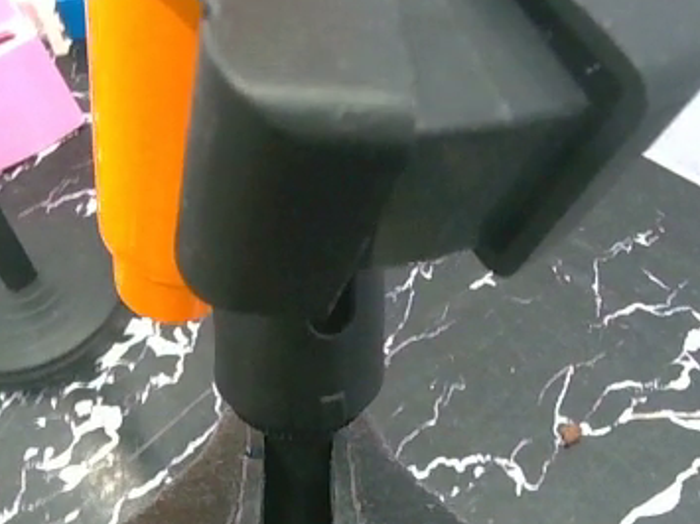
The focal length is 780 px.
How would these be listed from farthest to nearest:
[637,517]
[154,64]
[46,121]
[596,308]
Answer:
[46,121] → [596,308] → [637,517] → [154,64]

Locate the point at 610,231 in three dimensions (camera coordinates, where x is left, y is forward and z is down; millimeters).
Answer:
(-135, 410, -15)

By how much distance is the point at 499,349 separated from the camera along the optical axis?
0.36 meters

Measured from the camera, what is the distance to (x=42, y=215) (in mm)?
437

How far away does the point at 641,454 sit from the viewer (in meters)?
0.33

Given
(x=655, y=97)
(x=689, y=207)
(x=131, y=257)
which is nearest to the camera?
(x=655, y=97)

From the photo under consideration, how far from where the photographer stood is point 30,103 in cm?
45.7

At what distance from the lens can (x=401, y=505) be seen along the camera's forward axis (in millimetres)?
89

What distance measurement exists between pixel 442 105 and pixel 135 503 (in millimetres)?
300

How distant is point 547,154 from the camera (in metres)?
0.07

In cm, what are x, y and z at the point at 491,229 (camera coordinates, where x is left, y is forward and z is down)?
(-1.3, 7.5, -0.3)

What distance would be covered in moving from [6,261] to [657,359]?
1.010ft

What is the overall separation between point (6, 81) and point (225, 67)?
0.44 metres

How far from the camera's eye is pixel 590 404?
0.34m

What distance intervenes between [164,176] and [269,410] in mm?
47

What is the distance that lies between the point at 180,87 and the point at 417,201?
0.06m

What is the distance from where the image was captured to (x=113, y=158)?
0.13 metres

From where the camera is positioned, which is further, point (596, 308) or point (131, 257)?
point (596, 308)

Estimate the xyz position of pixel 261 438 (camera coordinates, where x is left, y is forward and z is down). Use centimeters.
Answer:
(1.3, 11.3, 2.6)

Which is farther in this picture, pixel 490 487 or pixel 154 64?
pixel 490 487

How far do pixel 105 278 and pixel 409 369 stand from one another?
0.16m

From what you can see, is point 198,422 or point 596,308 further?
point 596,308

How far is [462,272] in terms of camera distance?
39.6 centimetres
